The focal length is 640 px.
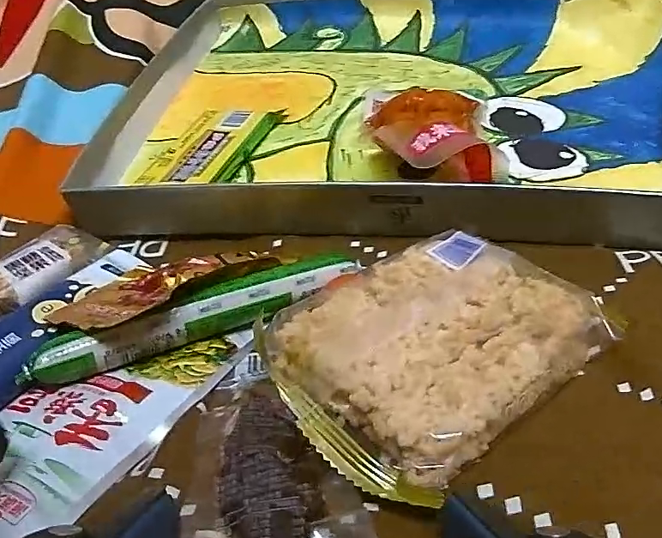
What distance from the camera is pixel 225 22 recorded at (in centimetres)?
50.0

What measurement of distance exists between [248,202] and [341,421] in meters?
0.16

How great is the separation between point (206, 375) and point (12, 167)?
0.22 m

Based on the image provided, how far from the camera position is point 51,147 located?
38.1 centimetres

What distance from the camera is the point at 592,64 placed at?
398mm

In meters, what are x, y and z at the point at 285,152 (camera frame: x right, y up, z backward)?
(-0.026, 0.068, -0.369)

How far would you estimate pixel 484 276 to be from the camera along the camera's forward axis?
0.730ft

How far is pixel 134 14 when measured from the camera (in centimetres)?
48.0

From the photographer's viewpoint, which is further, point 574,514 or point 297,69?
point 297,69

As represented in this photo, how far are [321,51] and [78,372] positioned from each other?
1.054 feet

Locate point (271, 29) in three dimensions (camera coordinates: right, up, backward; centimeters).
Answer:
(-4.6, 19.4, -49.3)

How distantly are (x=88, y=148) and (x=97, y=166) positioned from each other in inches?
0.48

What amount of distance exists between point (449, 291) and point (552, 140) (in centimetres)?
16.9

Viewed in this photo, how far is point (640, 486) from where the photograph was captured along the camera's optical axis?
0.15 m

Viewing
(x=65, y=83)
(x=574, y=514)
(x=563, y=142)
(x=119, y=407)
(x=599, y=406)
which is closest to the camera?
(x=574, y=514)

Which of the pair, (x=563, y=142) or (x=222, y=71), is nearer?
(x=563, y=142)

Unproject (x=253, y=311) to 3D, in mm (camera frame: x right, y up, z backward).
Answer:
(-30, -17, -250)

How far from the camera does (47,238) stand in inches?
11.88

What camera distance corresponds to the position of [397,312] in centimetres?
21.0

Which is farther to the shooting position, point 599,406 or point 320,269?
point 320,269

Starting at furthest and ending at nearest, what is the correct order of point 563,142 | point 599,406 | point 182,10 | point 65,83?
point 182,10
point 65,83
point 563,142
point 599,406

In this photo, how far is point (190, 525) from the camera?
15.0 centimetres

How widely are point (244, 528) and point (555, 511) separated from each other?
77mm
